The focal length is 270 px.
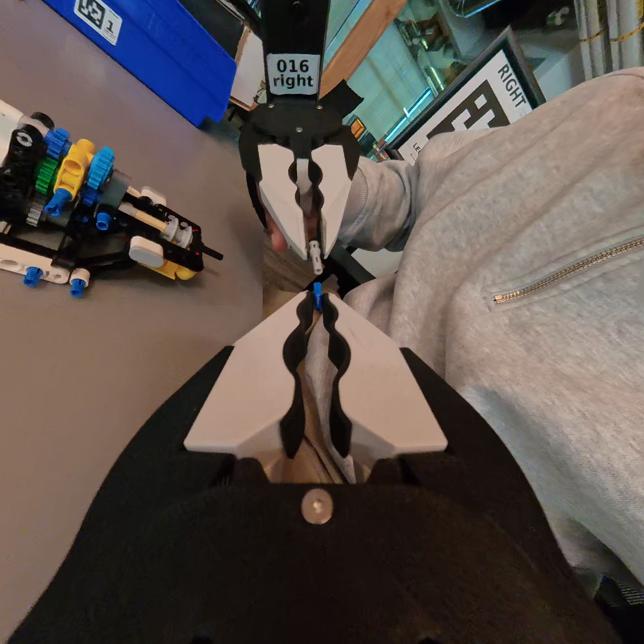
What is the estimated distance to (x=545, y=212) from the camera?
20.8 cm

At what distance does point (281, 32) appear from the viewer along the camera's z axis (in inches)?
7.20

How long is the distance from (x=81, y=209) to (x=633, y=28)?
3181mm

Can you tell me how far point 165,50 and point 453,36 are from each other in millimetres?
4569

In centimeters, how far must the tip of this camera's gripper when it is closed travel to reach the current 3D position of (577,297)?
16.4

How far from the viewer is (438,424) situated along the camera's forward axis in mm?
69

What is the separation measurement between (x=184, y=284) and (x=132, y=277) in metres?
0.03

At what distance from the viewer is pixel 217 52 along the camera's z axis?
1.126 feet

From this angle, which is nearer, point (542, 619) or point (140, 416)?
point (542, 619)

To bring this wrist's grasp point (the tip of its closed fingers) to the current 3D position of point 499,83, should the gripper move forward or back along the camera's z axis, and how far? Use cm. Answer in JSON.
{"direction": "forward", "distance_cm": 44.8}

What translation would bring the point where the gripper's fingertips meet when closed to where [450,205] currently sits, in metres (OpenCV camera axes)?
(0.130, -0.104, 0.120)

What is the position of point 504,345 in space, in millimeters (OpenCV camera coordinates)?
(125, 16, 185)

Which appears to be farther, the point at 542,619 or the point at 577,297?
the point at 577,297

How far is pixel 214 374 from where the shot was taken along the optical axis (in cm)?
8.4

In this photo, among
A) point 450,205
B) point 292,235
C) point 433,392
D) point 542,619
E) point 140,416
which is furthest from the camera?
point 450,205

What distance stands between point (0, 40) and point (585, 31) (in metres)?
3.32

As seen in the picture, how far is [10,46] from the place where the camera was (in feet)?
0.72

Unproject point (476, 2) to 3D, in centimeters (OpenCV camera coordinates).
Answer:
(155.3, -320.6, 271.1)

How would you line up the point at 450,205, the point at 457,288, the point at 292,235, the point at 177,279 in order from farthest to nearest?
the point at 450,205
the point at 457,288
the point at 177,279
the point at 292,235

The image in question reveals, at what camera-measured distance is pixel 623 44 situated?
1.79m

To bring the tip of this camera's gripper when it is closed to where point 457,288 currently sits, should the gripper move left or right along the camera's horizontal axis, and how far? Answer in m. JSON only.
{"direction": "right", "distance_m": 0.124}

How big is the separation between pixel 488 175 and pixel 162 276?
30.5cm

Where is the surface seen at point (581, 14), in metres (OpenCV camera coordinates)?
(1.809, -2.147, 1.887)

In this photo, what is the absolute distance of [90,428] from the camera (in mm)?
115

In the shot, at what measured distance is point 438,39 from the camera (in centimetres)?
371.8

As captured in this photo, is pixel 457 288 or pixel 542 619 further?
pixel 457 288

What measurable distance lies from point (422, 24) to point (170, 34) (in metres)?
5.45
